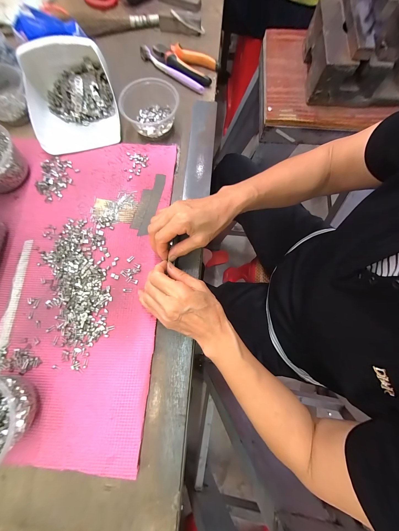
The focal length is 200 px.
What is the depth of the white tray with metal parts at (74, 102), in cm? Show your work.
Edge pixels: (57, 35), (81, 151)
Physical size ≈ 21.9 cm
Size in the image = √((81 − 57)² + (151 − 35)²) = 118 px
Depth = focal length × physical size ÷ size in the image = 200 × 21.9 ÷ 118 = 37.1 cm
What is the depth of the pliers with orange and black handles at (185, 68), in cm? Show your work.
Edge pixels: (152, 47), (211, 83)
Physical size ≈ 14.9 cm
Size in the image = √((211 − 152)² + (83 − 47)²) = 69 px
Depth = focal length × physical size ÷ size in the image = 200 × 14.9 ÷ 69 = 43.2 cm
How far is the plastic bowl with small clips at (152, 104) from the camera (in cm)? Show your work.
Edge pixels: (118, 103), (179, 103)
Physical size ≈ 11.6 cm
Size in the image = 179 − 118 = 61 px
Depth = focal length × physical size ÷ size in the image = 200 × 11.6 ÷ 61 = 38.0 cm
